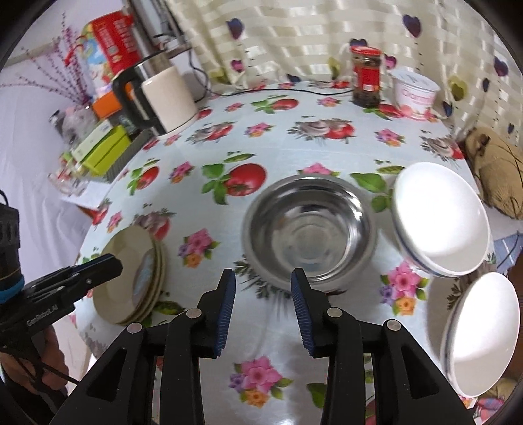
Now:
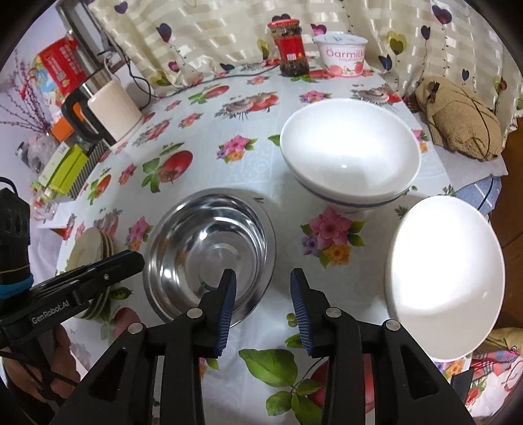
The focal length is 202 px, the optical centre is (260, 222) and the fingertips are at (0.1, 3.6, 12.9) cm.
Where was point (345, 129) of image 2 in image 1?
[435, 194]
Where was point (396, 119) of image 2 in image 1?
[472, 191]
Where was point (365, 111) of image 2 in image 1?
[450, 180]
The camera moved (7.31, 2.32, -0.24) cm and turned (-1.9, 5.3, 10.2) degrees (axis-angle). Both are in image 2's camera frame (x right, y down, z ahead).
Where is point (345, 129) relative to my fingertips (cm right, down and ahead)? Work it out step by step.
Same point in image 1: (435, 194)
Lens distortion: too large to triangulate
Estimated depth ≈ 15.8 cm
Right of the camera ≈ 7.7 cm
Down from the camera ≈ -8.5 cm
Offset = (right, down, depth) − fingertips = (7.7, -8.5, 15.8) − (0.1, 3.6, 12.9) = (7.6, -12.1, 2.9) cm
Between the fingers? no
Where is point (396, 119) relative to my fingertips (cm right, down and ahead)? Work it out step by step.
Same point in image 1: (472, 191)
Lens distortion: too large to triangulate
Estimated depth ≈ 12.7 cm
Right of the camera ≈ 11.7 cm
Down from the camera ≈ -8.9 cm
Offset = (right, down, depth) − fingertips = (11.7, -8.9, 12.7) − (0.1, 3.6, 12.9) = (11.6, -12.5, -0.2) cm
Between the fingers? no
